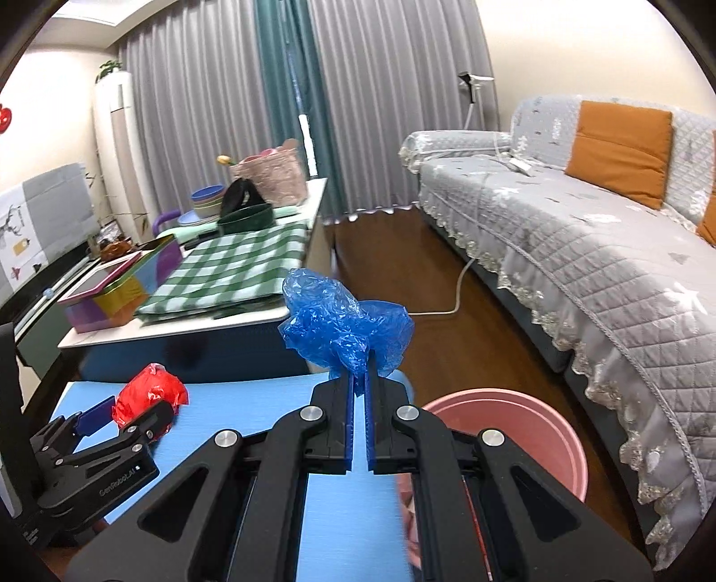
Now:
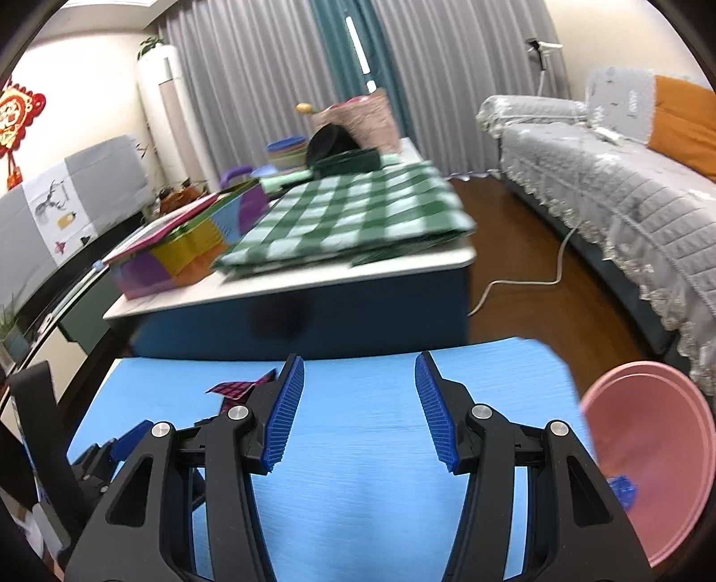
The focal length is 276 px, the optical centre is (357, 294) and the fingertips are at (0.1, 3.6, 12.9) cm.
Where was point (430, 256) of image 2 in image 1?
[259, 312]
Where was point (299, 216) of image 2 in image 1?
[196, 274]
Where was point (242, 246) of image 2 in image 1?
[154, 300]
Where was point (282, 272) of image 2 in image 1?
[176, 321]
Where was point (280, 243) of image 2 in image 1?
[174, 300]
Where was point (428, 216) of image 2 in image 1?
[264, 282]
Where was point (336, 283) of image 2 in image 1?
[204, 330]
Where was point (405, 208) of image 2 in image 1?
[257, 273]
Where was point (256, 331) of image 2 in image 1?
[163, 361]
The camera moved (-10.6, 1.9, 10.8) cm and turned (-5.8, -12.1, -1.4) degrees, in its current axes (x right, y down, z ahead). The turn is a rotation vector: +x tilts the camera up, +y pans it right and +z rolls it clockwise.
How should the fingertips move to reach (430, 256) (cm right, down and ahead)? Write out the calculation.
Match in image 1: (259, 312)
Lens distortion: too large to triangulate
Estimated depth ≈ 22.1 cm
Right of the camera ≈ 6.0 cm
Down from the camera ≈ -3.1 cm
From the fingertips = (right, down, depth) - fingertips = (6.0, -3.1, 22.1) - (0.1, 3.6, 12.9) = (5.9, -6.7, 9.2) cm
Would the fingertips close on that exact spot? no
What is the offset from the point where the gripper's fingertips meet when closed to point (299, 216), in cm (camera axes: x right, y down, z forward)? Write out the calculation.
Match in image 1: (196, 274)
Lens distortion: too large to triangulate
Estimated depth ≈ 34.3 cm
Right of the camera ≈ -7.6 cm
Down from the camera ≈ -10.1 cm
From the fingertips = (right, down, depth) - fingertips = (-7.6, -10.1, 34.3) - (0.1, 3.6, 12.9) = (-7.7, -13.7, 21.4) cm
Would the fingertips close on that exact spot? no
